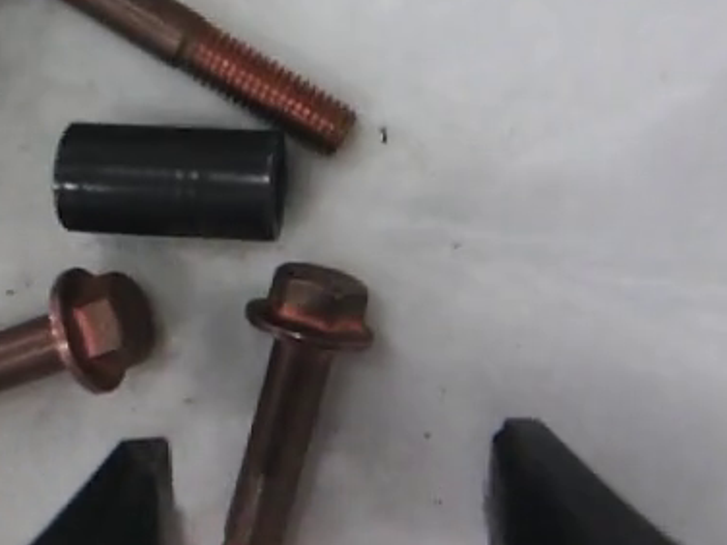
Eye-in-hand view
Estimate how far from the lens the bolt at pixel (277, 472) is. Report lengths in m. 0.149 meters
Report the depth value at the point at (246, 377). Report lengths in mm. 154 millimeters
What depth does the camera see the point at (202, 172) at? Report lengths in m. 0.137 meters
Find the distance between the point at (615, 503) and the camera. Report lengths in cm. 9.9 centimeters
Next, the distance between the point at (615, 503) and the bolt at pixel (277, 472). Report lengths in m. 0.063 meters
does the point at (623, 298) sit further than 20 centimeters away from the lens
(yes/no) No
